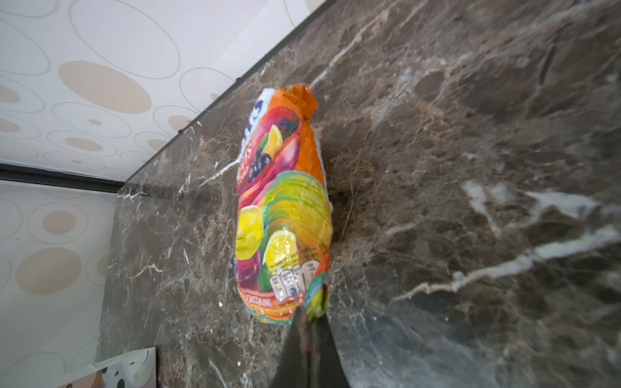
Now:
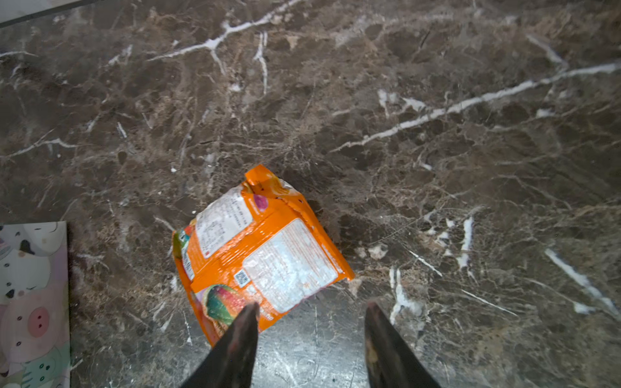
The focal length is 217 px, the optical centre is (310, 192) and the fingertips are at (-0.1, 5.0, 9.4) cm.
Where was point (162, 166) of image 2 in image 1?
[212, 298]
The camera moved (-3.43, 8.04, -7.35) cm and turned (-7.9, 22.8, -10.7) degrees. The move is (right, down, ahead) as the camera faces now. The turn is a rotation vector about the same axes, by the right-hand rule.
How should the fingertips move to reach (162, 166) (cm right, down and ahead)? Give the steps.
In image 1: (212, 298)
Lens distortion: small
Without the rotation = (212, 298) rotated by (7.9, -22.8, 10.7) degrees = (65, 258)
Disparity in x = 65 - 162 = -97 px
Pixels from centre = 65 - 310 = -245 px
Depth = (focal length · move right - pixels from centre · move ahead) / disparity = (217 · (-3.43) - (-245) · (-7.35)) / (-97) = (-744.31 - 1800.75) / (-97) = -2545.06 / (-97) = 26.2 cm
Right of the camera = (x - centre x) · depth / focal length = (162 - 310) · 26.2 / 217 = -17.9 cm
Down from the camera = (y - centre y) · depth / focal length = (166 - 192) · 26.2 / 217 = -3.1 cm
Offset = (right, down, depth) - fingertips = (-17.9, -3.1, 26.2) - (-0.1, 5.0, 9.4) = (-17.8, -8.1, 16.8) cm
Between the fingers? no
